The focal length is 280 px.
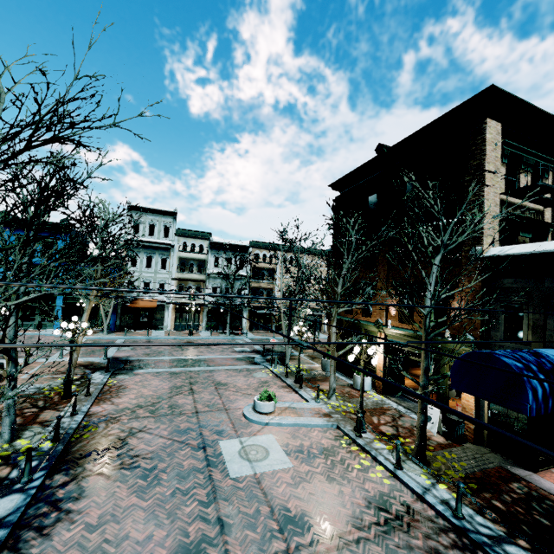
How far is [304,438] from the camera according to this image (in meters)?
10.7

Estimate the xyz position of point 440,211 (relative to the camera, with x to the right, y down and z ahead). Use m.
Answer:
(5.50, -2.20, 9.34)

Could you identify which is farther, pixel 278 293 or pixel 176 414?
pixel 278 293

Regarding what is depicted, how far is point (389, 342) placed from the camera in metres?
3.30

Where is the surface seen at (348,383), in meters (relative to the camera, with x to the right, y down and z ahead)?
(4.47, 6.69, 17.34)

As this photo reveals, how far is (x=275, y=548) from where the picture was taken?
607 centimetres

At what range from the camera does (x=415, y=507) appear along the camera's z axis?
297 inches

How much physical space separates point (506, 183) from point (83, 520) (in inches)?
727

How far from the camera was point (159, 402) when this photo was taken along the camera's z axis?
13055mm

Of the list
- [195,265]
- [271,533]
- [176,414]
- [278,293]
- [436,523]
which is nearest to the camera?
[271,533]

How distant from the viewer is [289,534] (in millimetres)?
6441

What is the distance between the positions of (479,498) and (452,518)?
1.60m

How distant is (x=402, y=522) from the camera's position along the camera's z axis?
7008 mm

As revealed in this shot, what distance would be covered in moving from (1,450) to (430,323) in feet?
47.3

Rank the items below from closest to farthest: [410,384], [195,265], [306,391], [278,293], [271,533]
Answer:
[271,533]
[306,391]
[410,384]
[195,265]
[278,293]

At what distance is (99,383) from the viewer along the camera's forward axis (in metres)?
14.5

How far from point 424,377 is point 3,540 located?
1140 cm

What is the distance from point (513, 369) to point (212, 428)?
1008 cm

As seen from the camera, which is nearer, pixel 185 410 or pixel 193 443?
pixel 193 443

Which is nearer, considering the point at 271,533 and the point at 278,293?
the point at 271,533

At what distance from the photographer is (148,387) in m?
14.9

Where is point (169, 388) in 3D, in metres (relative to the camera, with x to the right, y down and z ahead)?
(-5.82, 6.01, 14.97)

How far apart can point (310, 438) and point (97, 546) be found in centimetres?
709
